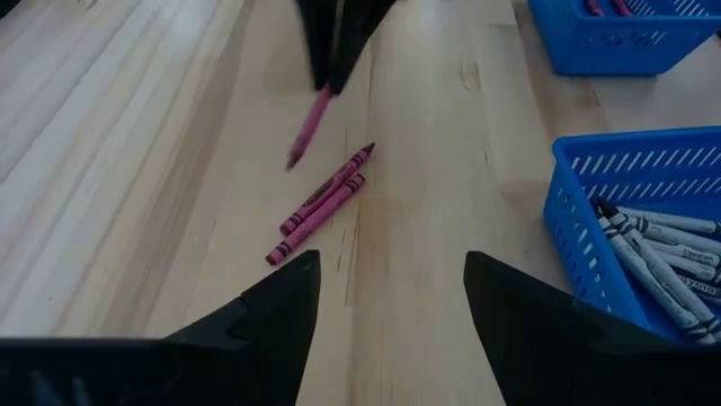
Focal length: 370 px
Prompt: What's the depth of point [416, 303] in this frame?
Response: 20.2 centimetres

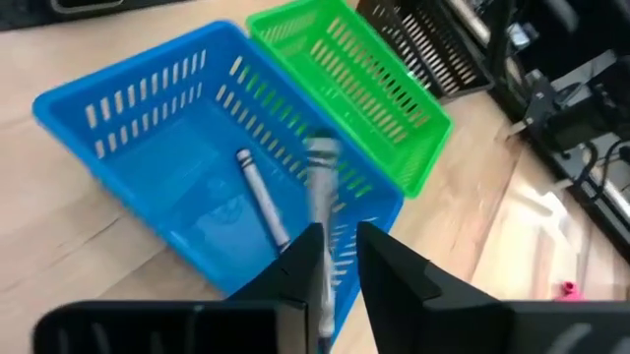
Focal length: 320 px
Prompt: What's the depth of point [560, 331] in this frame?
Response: 3.5 centimetres

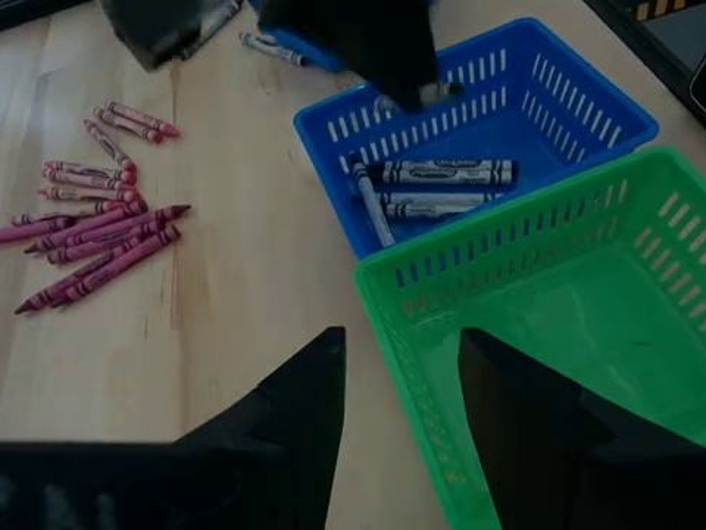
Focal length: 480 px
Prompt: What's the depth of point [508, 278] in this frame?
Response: 24.3 centimetres

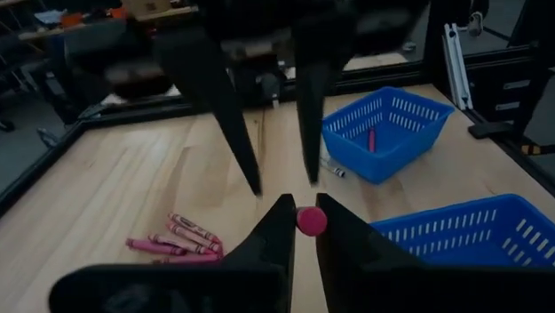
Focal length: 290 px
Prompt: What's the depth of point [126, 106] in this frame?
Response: 64.6 centimetres

